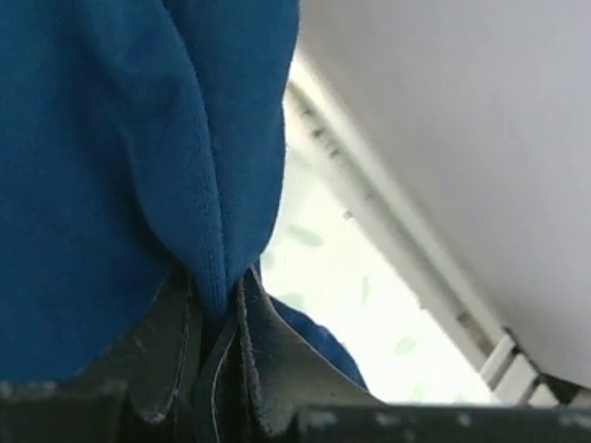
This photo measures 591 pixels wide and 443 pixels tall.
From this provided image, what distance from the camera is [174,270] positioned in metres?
0.135

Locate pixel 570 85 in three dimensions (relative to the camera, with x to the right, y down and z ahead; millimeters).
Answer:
(89, -44, 216)

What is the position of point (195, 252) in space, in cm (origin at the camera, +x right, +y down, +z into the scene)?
(-1.9, 0.6, 12.3)

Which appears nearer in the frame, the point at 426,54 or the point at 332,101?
the point at 426,54

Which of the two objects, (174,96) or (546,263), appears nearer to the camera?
(174,96)

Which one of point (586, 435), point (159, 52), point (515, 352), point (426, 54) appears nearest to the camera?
point (586, 435)

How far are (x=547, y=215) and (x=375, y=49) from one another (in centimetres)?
10.1

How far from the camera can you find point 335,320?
281 mm

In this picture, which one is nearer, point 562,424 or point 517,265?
point 562,424

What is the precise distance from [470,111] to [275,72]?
0.144 meters

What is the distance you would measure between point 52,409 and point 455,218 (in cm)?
30.4

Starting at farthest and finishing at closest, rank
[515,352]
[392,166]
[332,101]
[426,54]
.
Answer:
[515,352]
[392,166]
[332,101]
[426,54]

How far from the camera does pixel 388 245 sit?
306 millimetres

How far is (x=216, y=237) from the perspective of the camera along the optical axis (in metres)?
0.120

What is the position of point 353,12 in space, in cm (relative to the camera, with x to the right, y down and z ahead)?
(2.2, -8.0, 24.5)

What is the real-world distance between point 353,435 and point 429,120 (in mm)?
253

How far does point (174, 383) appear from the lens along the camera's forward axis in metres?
0.079

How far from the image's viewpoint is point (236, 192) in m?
0.124

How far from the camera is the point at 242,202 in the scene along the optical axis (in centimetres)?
12.5

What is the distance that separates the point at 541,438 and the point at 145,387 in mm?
54

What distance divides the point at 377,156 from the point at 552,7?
115 mm

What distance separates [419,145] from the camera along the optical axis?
291 mm

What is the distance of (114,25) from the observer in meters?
0.123
